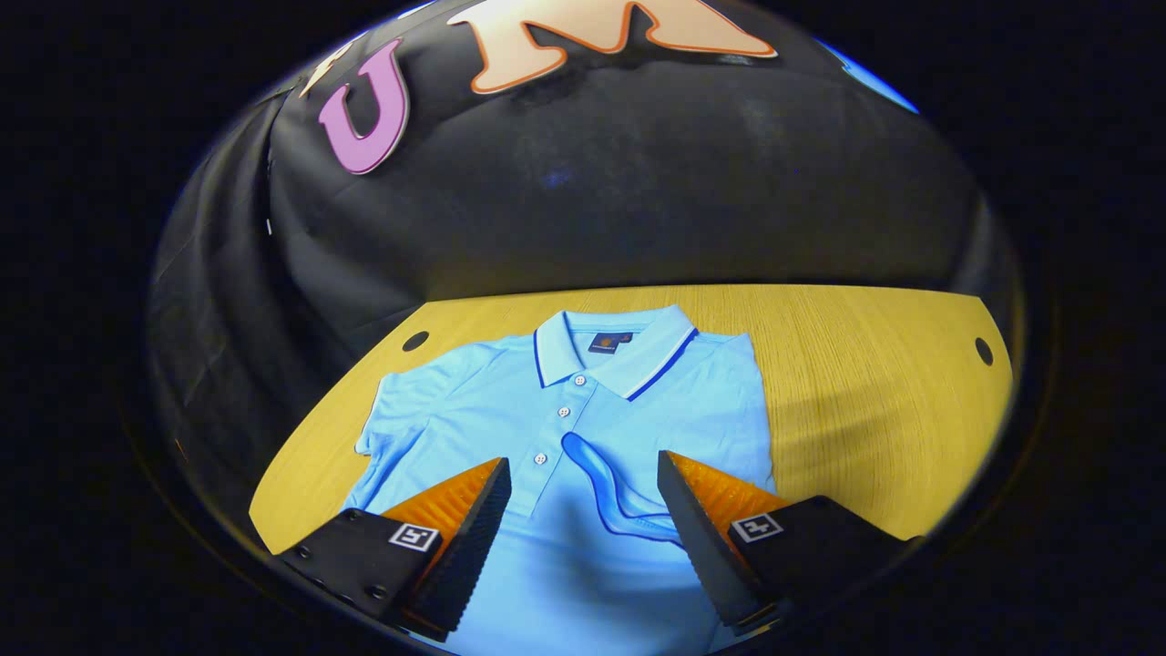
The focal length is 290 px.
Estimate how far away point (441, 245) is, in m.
0.400
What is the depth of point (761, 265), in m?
0.287
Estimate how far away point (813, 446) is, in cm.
13.7
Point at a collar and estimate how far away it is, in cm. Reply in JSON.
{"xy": [645, 356], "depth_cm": 26.0}
